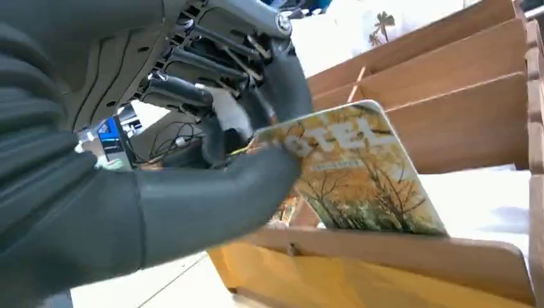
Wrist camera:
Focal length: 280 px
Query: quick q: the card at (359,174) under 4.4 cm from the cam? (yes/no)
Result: no
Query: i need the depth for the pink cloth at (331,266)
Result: No pink cloth in view, so I can't say.
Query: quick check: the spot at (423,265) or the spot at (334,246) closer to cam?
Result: The spot at (423,265) is in front.
